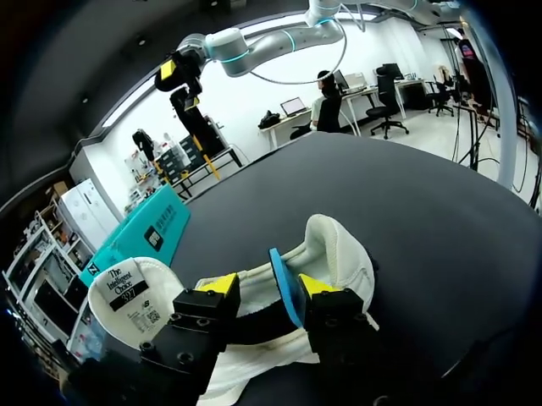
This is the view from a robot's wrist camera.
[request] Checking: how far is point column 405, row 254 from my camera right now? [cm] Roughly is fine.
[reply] 16 cm.
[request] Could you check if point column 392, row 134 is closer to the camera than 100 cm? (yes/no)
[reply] No.
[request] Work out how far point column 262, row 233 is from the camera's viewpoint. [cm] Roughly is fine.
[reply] 34 cm.
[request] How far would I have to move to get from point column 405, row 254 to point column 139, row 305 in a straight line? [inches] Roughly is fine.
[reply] 11 in.
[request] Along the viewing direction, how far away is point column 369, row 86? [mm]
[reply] 2562 mm.
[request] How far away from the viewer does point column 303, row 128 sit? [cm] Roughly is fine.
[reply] 216 cm.
